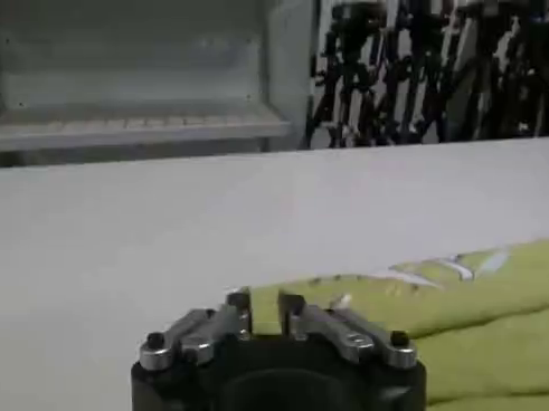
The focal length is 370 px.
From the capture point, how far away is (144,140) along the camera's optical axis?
982 millimetres

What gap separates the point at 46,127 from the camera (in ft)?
3.197

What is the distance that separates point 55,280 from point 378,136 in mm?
1166

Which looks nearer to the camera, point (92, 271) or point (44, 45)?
point (92, 271)

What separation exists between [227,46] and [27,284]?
1162mm

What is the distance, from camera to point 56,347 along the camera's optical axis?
241mm

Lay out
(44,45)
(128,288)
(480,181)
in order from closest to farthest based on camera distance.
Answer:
(128,288) → (480,181) → (44,45)

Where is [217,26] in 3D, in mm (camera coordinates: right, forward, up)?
(-196, 1245, 609)

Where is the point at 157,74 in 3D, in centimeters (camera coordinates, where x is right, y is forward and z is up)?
(-40.8, 125.1, 45.4)

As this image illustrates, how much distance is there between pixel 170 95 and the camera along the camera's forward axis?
1290 mm

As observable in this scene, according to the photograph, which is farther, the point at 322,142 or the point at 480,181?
the point at 322,142

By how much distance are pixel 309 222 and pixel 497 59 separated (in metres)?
1.332

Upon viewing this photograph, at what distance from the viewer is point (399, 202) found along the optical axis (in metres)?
0.480

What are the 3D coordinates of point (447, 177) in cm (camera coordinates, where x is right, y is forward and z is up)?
(25.4, 56.8, 4.2)

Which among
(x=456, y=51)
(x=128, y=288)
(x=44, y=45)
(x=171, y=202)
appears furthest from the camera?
(x=456, y=51)

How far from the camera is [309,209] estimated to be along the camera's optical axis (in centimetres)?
45.3

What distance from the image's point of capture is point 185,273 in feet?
1.071

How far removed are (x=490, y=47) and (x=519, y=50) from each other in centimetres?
13.8

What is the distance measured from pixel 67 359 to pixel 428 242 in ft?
1.129

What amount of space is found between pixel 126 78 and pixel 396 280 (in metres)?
1.208

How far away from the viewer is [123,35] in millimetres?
1178

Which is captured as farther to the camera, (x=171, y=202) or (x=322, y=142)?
(x=322, y=142)

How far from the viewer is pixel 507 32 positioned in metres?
1.356
